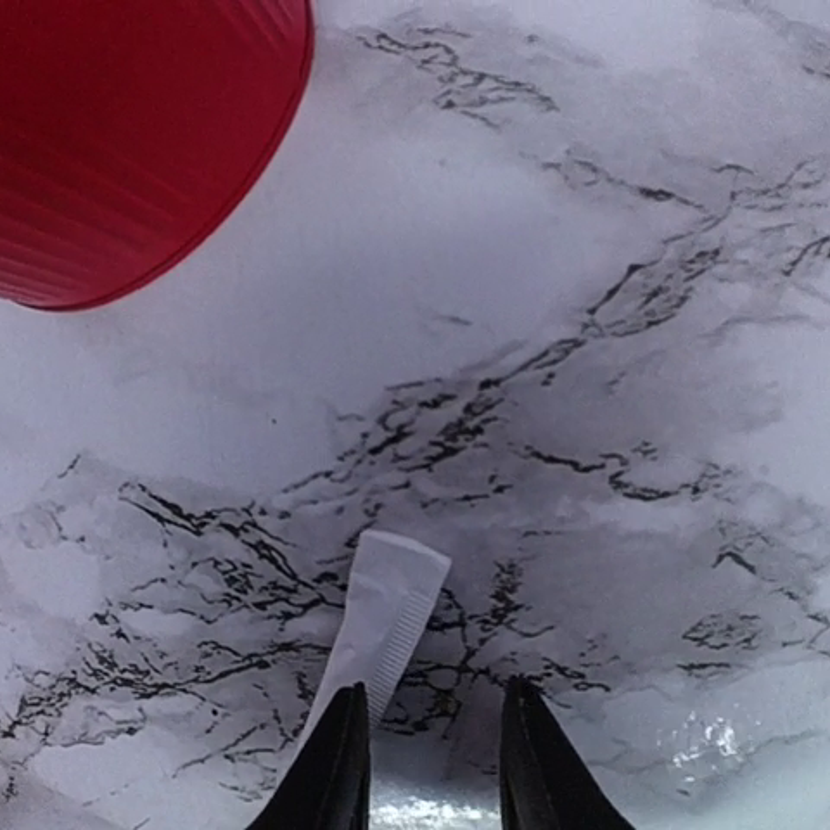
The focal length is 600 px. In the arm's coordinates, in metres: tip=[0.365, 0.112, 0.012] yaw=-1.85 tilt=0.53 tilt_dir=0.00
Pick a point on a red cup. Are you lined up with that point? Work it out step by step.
Red cup: pixel (75, 139)
Spot straight below the gripper: (438, 703)
Error right in the picture ~ -0.046 m
Error up in the picture ~ 0.090 m
Picture right, in the arm's axes = (cos(yaw), sin(yaw)) = (cos(-1.85), sin(-1.85)) = (-0.276, -0.961)
Picture up, in the arm's axes = (-sin(yaw), cos(yaw)) = (0.961, -0.276)
Move = error right * picture right + error up * picture up = -0.046 * (-0.276, -0.961) + 0.090 * (0.961, -0.276) = (0.099, 0.019) m
Target = tip + move = (0.365, 0.112) + (0.099, 0.019) = (0.464, 0.131) m
Length of the move = sqrt(0.099**2 + 0.019**2) = 0.101 m
Lined up (within 0.02 m)? 0.101 >= 0.02, so no
